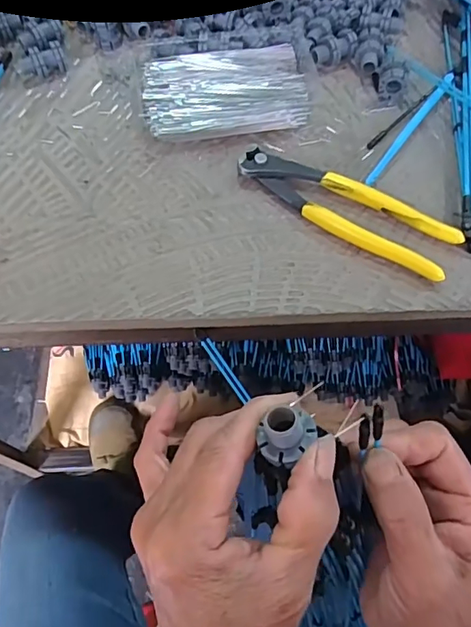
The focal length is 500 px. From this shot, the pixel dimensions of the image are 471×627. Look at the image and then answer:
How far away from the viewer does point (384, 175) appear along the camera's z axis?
1.265ft

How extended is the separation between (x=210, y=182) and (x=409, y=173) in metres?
0.153

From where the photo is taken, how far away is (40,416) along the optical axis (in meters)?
0.928

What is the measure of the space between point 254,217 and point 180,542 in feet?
0.803

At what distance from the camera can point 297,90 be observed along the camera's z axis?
407mm

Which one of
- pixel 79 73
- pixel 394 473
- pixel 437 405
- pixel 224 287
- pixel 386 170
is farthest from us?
pixel 437 405

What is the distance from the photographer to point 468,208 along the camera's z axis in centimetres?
35.6

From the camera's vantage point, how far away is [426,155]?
39.3 centimetres

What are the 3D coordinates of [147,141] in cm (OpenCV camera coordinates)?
(-7.0, -13.7, 40.1)

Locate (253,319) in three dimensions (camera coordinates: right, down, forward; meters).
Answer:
(0.012, 0.004, 0.337)

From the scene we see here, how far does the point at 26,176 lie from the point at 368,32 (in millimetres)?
306

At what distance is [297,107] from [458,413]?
70.7cm

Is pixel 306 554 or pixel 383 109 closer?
pixel 306 554

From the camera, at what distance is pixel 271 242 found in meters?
0.359

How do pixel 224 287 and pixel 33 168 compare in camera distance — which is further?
pixel 33 168

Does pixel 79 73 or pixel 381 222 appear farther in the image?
pixel 79 73

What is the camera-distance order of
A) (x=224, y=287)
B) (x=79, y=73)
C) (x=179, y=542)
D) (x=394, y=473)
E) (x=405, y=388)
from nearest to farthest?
(x=179, y=542) → (x=394, y=473) → (x=224, y=287) → (x=79, y=73) → (x=405, y=388)

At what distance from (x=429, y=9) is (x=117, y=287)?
39.2 cm

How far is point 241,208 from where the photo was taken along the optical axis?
37.2cm

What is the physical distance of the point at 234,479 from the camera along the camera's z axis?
0.637ft

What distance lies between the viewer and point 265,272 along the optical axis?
0.348 m

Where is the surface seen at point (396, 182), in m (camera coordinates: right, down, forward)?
(0.122, -0.099, 0.382)

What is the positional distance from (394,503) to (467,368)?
0.589 meters
